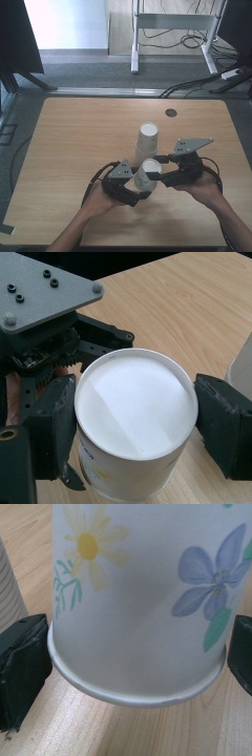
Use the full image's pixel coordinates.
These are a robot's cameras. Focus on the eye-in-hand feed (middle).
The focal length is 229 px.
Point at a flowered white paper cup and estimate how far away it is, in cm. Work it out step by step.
Location: (131, 420)
Opposite edges: (79, 428), (195, 420)
Span in the image = sqrt((195 - 79)^2 + (428 - 420)^2) = 116 px
Real span ≈ 4.7 cm
Distance = focal length * real span / span in the image = 229 * 4.7 / 116 = 9.3 cm
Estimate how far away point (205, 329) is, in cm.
36.5
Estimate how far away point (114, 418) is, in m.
0.09
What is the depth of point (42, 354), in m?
0.17
